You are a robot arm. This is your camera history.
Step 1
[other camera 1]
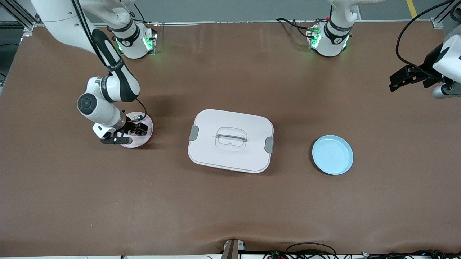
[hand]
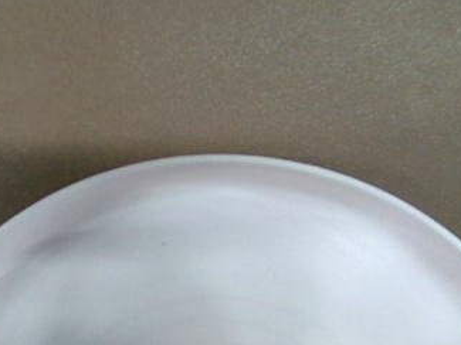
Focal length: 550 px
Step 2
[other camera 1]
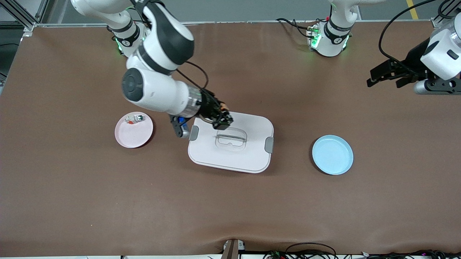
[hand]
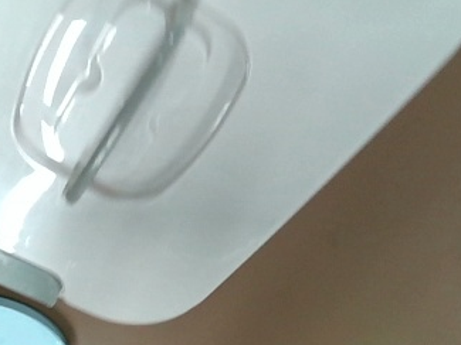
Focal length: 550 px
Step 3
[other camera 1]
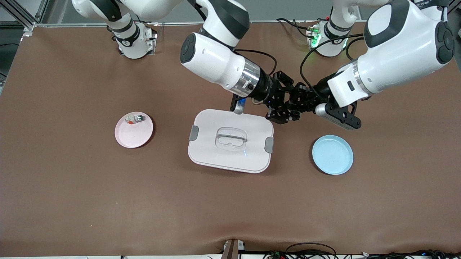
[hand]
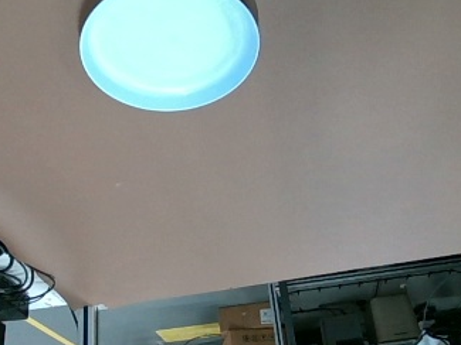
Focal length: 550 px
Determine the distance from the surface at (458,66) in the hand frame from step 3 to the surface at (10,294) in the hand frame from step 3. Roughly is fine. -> approx. 90 cm
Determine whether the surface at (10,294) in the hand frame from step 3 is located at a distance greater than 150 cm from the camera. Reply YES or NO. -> NO
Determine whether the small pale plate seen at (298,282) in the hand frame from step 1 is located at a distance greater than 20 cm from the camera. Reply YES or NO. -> NO
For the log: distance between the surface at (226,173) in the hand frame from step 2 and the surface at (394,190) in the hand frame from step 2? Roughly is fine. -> approx. 25 cm
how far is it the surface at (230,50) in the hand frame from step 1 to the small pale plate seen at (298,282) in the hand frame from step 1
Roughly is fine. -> approx. 7 cm
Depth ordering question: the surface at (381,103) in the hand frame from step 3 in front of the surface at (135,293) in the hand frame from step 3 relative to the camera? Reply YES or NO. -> YES
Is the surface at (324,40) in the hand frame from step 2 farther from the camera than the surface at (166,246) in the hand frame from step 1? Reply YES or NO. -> YES
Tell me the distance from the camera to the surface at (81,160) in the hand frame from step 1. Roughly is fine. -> approx. 15 cm
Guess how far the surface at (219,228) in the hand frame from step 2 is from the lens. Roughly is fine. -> approx. 33 cm
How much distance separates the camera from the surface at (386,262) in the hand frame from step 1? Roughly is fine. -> approx. 15 cm
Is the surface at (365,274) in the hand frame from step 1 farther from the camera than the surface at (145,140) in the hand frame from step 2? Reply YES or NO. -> NO
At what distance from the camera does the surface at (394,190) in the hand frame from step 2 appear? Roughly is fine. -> approx. 51 cm
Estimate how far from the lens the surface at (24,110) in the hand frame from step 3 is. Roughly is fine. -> approx. 66 cm
